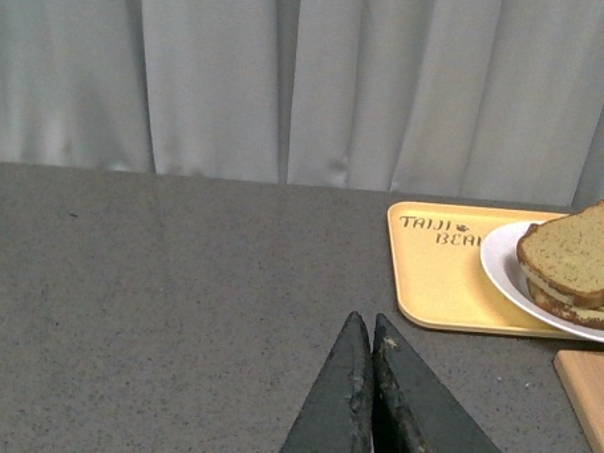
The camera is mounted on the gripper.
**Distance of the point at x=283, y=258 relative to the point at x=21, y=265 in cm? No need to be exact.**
28

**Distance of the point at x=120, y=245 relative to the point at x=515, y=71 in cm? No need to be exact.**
51

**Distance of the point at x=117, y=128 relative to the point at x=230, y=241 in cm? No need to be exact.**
25

